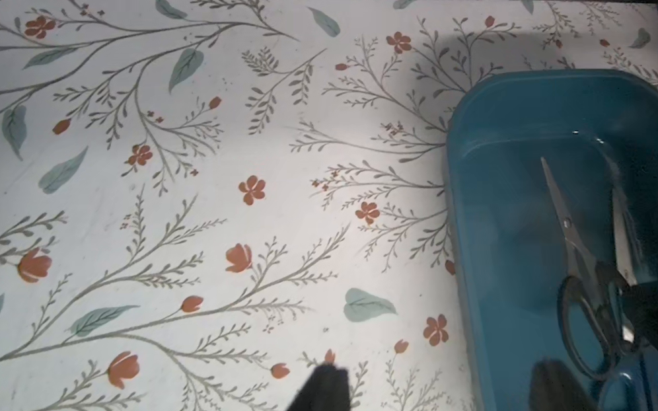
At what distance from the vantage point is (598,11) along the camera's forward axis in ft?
1.072

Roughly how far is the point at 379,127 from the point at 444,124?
0.047 m

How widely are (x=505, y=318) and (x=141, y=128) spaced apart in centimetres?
25.5

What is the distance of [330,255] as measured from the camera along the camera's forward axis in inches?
11.45

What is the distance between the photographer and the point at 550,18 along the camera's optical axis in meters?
0.326

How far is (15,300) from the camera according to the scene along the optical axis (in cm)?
29.1

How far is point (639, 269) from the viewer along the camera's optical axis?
10.84 inches

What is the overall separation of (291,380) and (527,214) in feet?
0.570

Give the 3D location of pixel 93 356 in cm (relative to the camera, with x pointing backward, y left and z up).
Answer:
(-28.4, 11.8, -7.1)

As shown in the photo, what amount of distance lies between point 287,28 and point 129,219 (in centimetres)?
15.3

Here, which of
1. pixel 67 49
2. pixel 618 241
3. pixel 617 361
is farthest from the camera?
pixel 67 49

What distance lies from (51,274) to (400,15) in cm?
26.4

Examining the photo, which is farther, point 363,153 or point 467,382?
point 363,153

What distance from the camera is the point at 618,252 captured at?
0.915ft

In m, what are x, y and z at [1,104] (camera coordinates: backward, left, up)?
(-0.316, 0.191, 0.061)

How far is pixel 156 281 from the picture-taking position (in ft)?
0.954

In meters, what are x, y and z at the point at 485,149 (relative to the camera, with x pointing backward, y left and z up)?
(-0.299, -0.111, 0.036)

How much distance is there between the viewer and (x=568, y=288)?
0.859 feet

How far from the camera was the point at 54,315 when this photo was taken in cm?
28.9

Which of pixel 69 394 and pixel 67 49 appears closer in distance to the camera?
pixel 69 394

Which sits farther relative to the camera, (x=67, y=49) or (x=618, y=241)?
(x=67, y=49)

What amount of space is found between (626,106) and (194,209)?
0.942 feet

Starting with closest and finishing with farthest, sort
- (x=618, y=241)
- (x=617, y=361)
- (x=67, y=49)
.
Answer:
1. (x=617, y=361)
2. (x=618, y=241)
3. (x=67, y=49)
